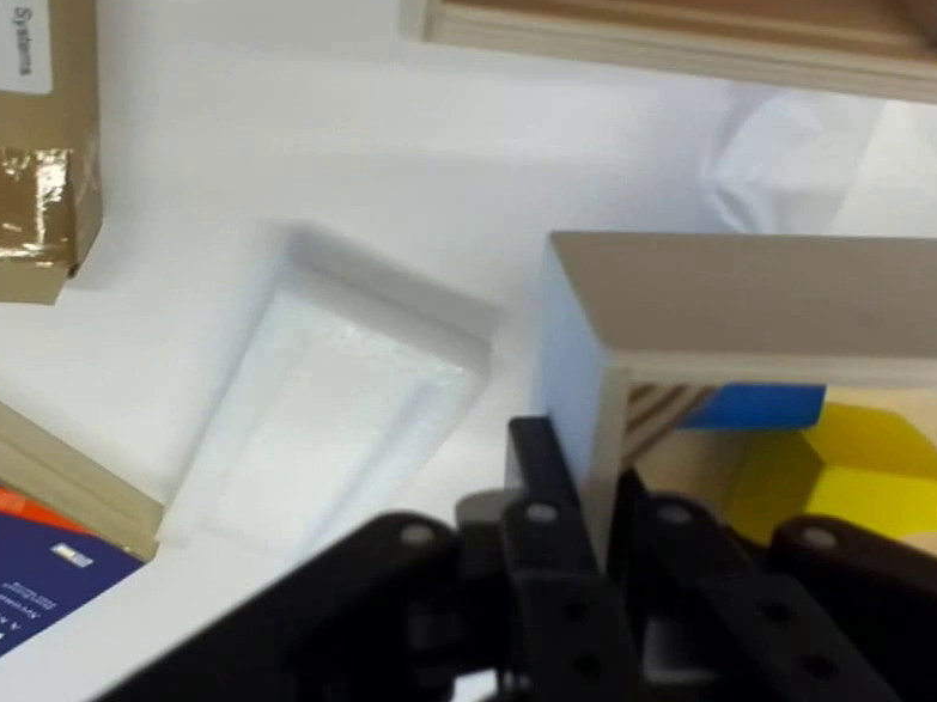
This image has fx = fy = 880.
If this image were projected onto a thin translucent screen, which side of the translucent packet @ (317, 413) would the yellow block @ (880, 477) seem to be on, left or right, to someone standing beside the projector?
Right

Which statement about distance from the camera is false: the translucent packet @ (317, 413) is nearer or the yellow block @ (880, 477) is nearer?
The translucent packet is nearer

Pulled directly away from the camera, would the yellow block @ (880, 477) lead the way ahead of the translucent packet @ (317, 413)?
No

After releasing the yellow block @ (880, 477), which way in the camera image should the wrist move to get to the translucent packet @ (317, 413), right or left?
Left

